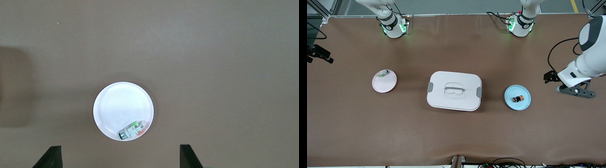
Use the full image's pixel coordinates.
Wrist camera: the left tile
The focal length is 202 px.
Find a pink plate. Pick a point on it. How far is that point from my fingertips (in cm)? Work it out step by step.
Where the fingertips would meet: at (120, 149), depth ≈ 16.4 cm
Pink plate: at (115, 106), depth ≈ 62.9 cm
Ahead = object depth - fingertip depth = 62.9 - 16.4 = 46.5 cm
Right of the fingertips ≈ -4.9 cm
Down from the fingertips ≈ 3.6 cm
Straight-line distance = √(ahead² + right² + down²) = √(46.5² + (-4.9)² + 3.6²) = 46.9 cm
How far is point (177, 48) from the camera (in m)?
0.613
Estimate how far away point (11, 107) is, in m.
0.638
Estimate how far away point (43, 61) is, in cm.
62.3
